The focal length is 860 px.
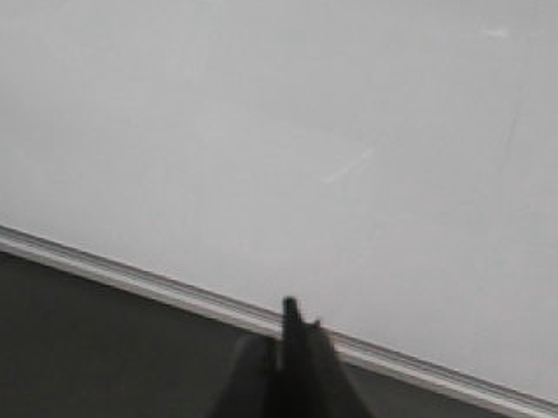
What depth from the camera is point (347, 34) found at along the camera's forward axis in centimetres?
38.9

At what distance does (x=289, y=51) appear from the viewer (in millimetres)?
401

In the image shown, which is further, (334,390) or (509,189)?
(509,189)

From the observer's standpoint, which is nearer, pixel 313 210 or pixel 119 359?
pixel 313 210

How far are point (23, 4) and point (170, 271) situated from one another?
0.168 metres

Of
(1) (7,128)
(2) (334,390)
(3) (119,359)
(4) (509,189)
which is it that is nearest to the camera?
(2) (334,390)

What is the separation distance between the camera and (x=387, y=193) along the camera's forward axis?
0.427m

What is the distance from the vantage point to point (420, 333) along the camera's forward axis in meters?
0.469

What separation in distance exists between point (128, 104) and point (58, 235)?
0.345 feet

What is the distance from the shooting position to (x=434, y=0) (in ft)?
1.212

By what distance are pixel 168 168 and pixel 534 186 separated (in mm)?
185

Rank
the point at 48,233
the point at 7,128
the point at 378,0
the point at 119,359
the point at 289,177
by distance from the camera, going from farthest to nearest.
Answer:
the point at 119,359
the point at 48,233
the point at 7,128
the point at 289,177
the point at 378,0

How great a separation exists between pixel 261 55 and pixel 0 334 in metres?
0.927

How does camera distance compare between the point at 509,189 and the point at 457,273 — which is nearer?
the point at 509,189

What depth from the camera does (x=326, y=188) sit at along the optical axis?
1.430 feet

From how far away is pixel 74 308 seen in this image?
122.6 cm

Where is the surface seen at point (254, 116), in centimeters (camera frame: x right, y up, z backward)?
(-1.2, 4.6, -42.5)

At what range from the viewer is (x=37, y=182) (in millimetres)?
485

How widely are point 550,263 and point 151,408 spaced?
845mm

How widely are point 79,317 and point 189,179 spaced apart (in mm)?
818

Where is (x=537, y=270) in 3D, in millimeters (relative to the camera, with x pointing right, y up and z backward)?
(127, -30, -427)

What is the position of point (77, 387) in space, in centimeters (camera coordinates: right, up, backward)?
(-27.3, -24.1, -118.7)

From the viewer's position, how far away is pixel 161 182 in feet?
1.515
